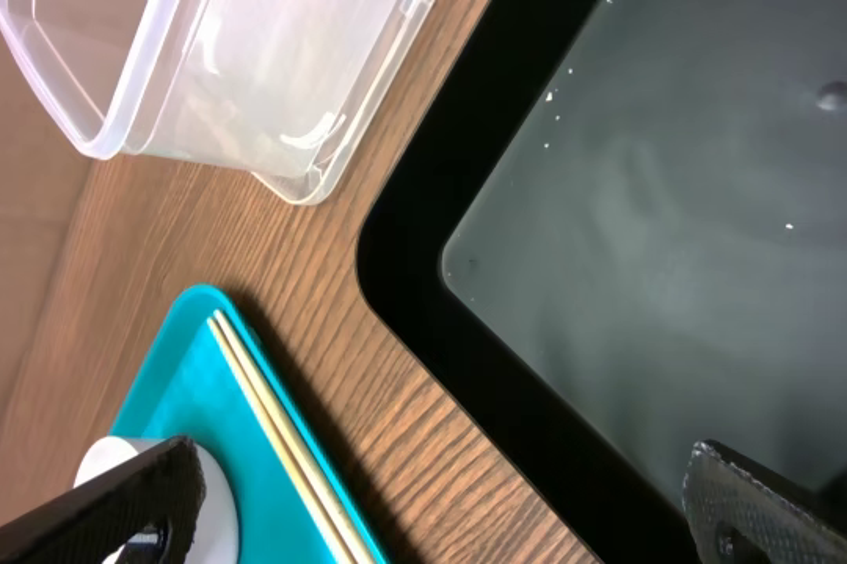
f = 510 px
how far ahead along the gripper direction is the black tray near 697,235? 0.083 m.
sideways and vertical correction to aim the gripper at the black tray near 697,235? Right by 0.082 m / up by 0.017 m.
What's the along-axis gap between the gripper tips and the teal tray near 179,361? 0.208 m.
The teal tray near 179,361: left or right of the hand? Left.
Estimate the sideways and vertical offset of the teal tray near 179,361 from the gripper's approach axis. Left by 0.173 m / down by 0.116 m.
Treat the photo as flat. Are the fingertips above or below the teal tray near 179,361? Below.
